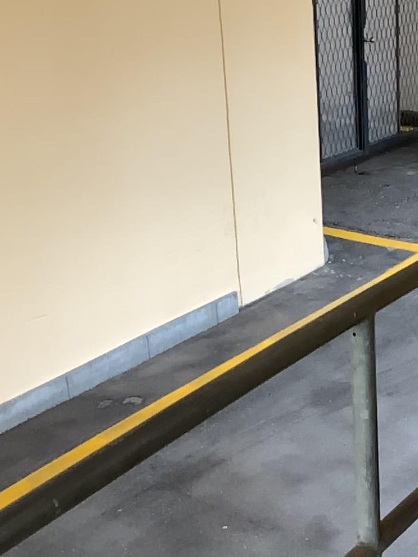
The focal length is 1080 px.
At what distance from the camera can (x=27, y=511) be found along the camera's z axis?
4.00 ft

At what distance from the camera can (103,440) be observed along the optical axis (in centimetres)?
129

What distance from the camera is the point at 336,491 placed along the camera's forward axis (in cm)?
467

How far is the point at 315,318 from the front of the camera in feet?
5.39

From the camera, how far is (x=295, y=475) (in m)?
4.83
